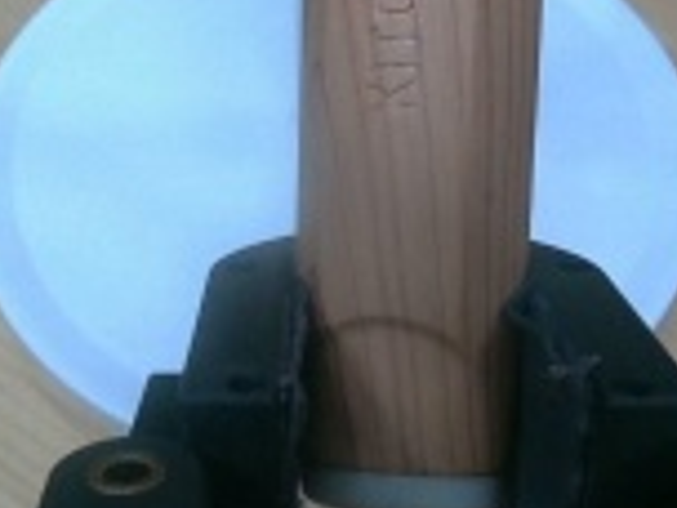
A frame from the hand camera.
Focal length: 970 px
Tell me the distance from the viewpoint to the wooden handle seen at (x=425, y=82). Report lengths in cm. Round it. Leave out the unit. 9
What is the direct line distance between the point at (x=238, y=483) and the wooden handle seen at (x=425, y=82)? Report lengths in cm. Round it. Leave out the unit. 4
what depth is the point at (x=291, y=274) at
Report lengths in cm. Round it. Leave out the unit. 10
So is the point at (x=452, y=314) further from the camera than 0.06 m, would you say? yes
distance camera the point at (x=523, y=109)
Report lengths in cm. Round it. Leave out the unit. 9
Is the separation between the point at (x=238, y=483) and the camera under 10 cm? yes
